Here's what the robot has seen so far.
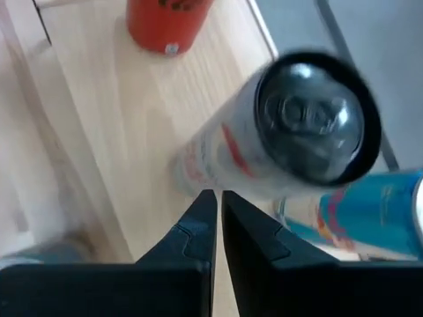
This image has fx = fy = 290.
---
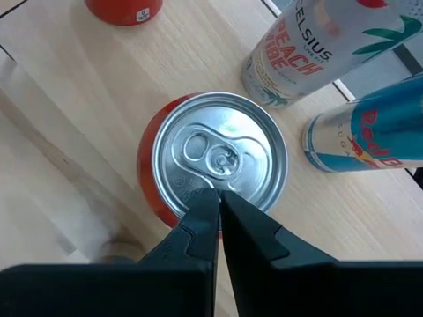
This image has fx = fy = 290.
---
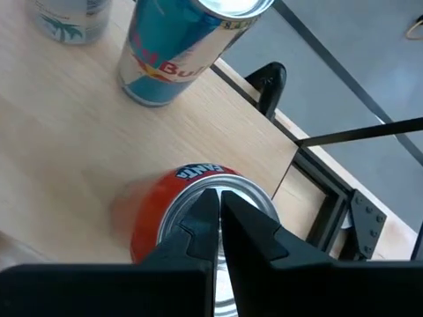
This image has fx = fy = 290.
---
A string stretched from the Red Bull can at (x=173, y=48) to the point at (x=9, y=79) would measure 13cm.
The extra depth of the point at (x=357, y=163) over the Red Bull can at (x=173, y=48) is 150cm.
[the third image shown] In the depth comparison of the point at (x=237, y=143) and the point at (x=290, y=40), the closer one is the point at (x=237, y=143).
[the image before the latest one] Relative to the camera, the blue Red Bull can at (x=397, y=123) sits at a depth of 16cm.
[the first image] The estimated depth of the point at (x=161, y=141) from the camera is 24cm.
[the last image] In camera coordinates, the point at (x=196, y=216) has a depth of 8cm.
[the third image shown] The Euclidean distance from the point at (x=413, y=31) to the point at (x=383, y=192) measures 111cm.
